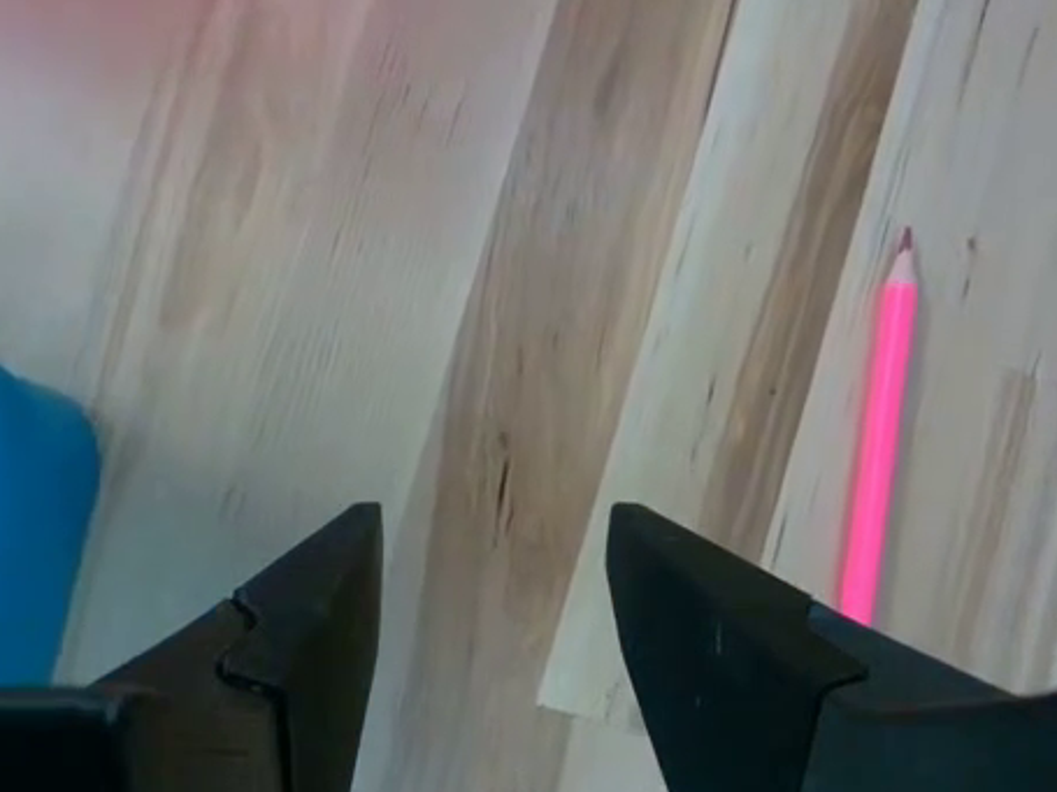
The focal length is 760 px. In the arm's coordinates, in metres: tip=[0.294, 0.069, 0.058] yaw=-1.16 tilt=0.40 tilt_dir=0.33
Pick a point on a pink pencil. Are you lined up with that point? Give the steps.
Pink pencil: pixel (902, 289)
Going straight down, the gripper lands at: (473, 504)
Gap right in the image: about 0.108 m
Gap up in the image: about 0.053 m
Image right, in the arm's axes = (cos(yaw), sin(yaw)) = (cos(-1.16), sin(-1.16)) = (0.399, -0.917)
Image up, in the arm's axes = (-sin(yaw), cos(yaw)) = (0.917, 0.399)
Move = gap right * image right + gap up * image up = 0.108 * (0.399, -0.917) + 0.053 * (0.917, 0.399) = (0.092, -0.078) m
Goal = tip + move = (0.294, 0.069) + (0.092, -0.078) = (0.386, -0.009) m
Length of the move = sqrt(0.092^2 + (-0.078)^2) = 0.121 m
Lined up (within 0.02 m)? 0.121 >= 0.02, so no
